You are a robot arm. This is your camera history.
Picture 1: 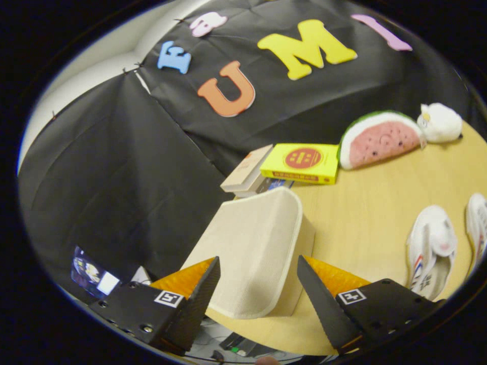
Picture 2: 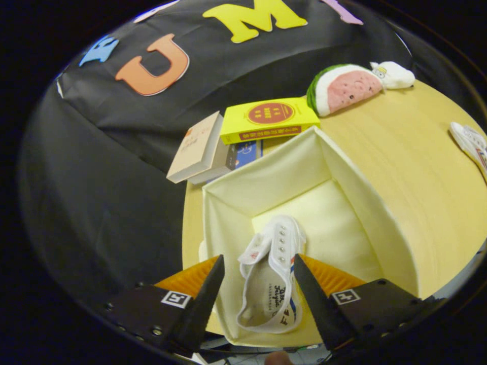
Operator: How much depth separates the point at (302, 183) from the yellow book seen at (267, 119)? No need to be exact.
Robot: About 126 millimeters.
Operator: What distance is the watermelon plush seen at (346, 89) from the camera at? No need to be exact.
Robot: About 310 millimeters.
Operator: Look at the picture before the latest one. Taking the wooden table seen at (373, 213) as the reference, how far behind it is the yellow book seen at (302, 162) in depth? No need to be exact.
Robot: About 233 millimeters.
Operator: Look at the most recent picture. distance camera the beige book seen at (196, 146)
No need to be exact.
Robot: About 461 millimeters.
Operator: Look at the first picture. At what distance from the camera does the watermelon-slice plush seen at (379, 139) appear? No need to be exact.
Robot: About 319 millimeters.
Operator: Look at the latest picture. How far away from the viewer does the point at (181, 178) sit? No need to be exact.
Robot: About 485 millimeters.
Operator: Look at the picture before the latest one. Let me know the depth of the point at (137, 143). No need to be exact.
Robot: About 852 millimeters.
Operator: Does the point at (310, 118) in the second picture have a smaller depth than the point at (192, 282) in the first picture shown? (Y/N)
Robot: N.
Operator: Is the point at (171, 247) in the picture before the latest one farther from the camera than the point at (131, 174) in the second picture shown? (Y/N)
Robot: Y.
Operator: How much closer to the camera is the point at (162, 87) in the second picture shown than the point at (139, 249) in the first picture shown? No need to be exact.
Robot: 295 millimeters.
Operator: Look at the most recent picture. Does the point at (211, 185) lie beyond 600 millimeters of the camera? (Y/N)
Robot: N.
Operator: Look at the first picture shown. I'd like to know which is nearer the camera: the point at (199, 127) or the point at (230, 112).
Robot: The point at (230, 112).
